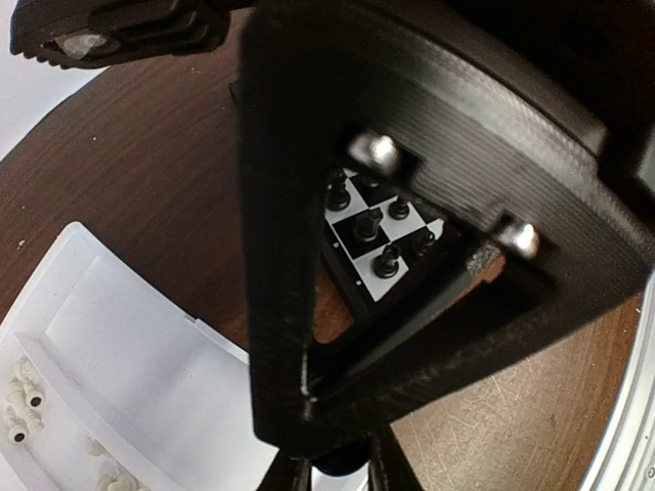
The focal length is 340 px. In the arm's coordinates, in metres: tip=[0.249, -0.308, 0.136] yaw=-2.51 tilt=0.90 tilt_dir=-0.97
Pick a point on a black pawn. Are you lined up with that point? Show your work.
Black pawn: at (385, 265)
Spot straight below the gripper: (339, 434)
Gap right in the image ≈ 0.034 m
Gap up in the image ≈ 0.104 m
Image right, in the arm's axes = (cos(yaw), sin(yaw)) = (cos(-2.51), sin(-2.51)) = (-0.807, -0.590)
Image up, in the arm's axes = (-sin(yaw), cos(yaw)) = (0.590, -0.807)
Move = gap right × image right + gap up × image up = 0.034 × (-0.807, -0.590) + 0.104 × (0.590, -0.807) = (0.034, -0.104) m
Target = tip + move = (0.249, -0.308) + (0.034, -0.104) = (0.283, -0.412) m
Distance to move = √(0.034² + (-0.104)²) = 0.109 m
Lined up (within 0.02 m)? 0.109 ≥ 0.02, so no
